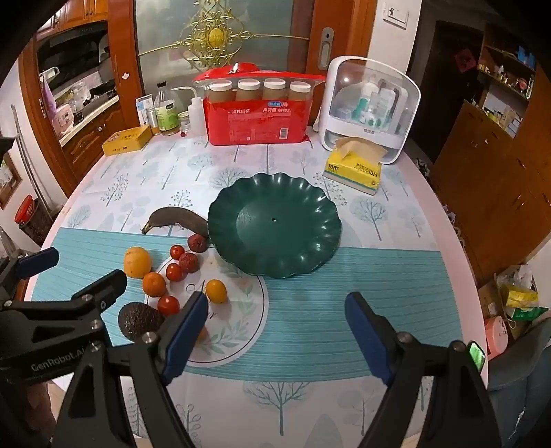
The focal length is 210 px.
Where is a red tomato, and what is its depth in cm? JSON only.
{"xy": [167, 305], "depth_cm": 26.6}
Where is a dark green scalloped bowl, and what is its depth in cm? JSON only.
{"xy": [276, 226], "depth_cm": 38.5}
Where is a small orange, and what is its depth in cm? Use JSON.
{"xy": [215, 289], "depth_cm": 28.5}
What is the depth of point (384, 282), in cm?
33.6
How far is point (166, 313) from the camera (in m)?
0.263
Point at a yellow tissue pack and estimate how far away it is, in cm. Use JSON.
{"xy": [353, 164], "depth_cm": 44.6}
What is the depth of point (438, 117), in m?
1.702
